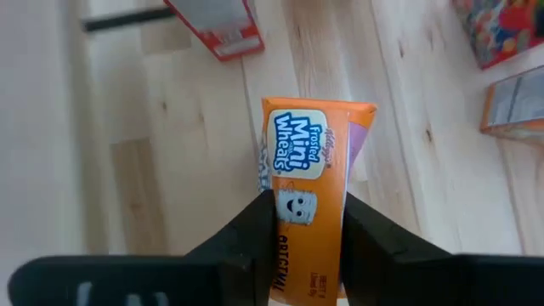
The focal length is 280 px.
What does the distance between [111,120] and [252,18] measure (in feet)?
0.52

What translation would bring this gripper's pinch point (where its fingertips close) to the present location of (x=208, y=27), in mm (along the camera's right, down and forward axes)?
(-54, -101, 69)

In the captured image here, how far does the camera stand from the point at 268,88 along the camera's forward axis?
0.24 m

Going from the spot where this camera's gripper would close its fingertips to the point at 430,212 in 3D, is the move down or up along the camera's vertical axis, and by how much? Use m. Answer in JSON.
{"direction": "down", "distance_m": 0.027}

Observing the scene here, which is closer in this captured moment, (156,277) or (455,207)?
(156,277)

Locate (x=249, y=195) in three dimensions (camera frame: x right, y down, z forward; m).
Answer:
(-0.021, 0.034, 0.228)

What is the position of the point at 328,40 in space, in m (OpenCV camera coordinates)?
(0.046, -0.098, 0.237)

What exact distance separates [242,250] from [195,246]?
0.18 meters

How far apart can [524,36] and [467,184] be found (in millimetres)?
110

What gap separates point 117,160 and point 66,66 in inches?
4.06

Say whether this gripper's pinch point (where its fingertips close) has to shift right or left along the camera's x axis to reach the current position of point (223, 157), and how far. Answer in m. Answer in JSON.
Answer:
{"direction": "left", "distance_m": 0.055}

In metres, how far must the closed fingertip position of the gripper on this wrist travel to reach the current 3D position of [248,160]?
0.13

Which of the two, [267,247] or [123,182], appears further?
[123,182]

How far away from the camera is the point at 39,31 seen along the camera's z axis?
257 millimetres

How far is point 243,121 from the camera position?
0.23 m

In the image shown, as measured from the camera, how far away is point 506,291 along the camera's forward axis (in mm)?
34

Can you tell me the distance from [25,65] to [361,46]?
309 mm

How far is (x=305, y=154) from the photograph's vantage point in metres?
0.09

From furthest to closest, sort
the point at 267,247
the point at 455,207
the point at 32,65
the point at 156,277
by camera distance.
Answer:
the point at 32,65 > the point at 455,207 > the point at 267,247 > the point at 156,277

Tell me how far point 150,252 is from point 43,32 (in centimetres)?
22.9

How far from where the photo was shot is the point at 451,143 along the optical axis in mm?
221

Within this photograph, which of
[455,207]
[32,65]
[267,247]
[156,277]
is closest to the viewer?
[156,277]

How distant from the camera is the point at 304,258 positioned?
0.272 feet

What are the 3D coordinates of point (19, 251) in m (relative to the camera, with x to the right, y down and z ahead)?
(-0.225, 0.085, 0.239)

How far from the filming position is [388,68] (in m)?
0.23

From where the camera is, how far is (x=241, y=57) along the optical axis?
236 mm

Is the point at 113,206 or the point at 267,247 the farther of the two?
the point at 113,206
